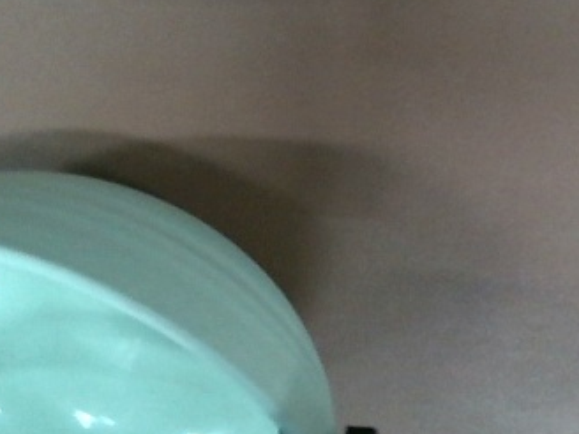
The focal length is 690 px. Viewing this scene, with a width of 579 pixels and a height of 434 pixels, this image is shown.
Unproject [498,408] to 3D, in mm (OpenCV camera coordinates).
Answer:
(60, 55, 191)

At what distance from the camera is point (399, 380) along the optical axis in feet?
0.635

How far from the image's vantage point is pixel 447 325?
7.00 inches

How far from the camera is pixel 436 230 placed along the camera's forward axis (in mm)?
162

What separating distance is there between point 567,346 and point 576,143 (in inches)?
2.38

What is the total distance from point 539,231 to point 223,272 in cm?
7.3

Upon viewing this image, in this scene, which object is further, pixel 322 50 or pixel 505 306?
pixel 505 306

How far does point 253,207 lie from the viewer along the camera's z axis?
17.1 cm

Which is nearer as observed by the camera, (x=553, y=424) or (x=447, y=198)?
(x=447, y=198)

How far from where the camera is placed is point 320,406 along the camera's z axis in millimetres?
143

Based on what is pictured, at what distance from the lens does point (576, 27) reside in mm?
127

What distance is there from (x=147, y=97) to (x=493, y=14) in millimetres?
79

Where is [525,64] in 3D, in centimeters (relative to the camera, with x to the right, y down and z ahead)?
(4.8, -3.1, 13.4)

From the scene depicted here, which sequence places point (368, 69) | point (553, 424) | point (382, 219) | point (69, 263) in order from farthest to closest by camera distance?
1. point (553, 424)
2. point (382, 219)
3. point (368, 69)
4. point (69, 263)

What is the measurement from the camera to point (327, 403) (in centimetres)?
14.9

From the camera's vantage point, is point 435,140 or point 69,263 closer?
point 69,263

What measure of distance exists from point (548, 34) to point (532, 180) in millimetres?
34

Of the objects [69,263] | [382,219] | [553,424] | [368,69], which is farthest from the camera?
[553,424]

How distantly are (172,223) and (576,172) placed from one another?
3.44 inches

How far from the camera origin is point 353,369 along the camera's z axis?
7.70 inches

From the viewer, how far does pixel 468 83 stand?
13.9cm

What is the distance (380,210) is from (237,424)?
78mm

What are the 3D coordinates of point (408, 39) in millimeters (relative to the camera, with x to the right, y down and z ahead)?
(24, -36, 137)
